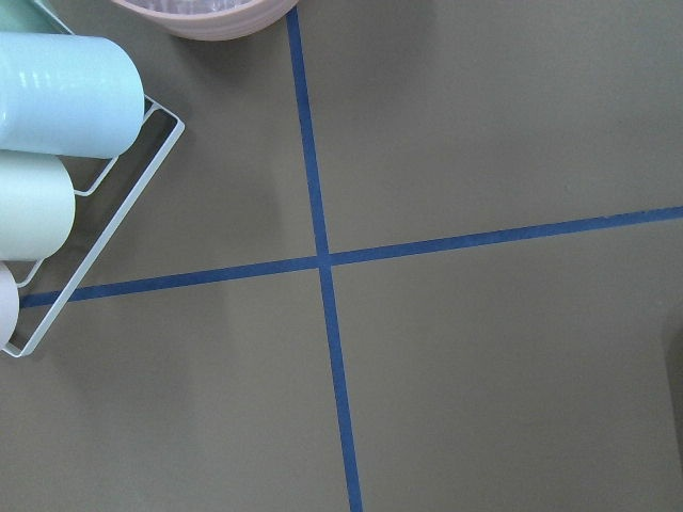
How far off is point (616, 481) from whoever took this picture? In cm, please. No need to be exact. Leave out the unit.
40
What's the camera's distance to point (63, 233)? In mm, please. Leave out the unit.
310
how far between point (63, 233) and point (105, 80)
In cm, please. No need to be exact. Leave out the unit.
10
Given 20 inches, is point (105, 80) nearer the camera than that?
yes
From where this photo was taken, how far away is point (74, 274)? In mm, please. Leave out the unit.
401
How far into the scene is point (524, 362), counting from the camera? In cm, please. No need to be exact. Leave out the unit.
40
